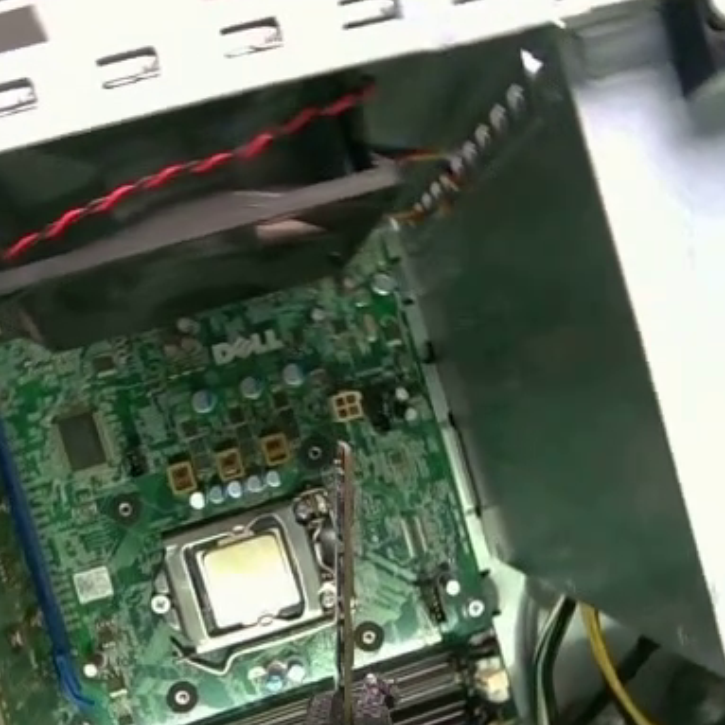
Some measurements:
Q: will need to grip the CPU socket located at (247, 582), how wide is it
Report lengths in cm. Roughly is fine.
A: 6 centimeters
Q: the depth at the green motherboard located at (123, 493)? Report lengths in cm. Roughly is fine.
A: 28 centimeters
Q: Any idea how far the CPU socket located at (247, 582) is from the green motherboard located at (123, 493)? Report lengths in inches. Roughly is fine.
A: 2 inches
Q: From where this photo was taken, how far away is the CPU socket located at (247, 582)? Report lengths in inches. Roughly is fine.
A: 11 inches
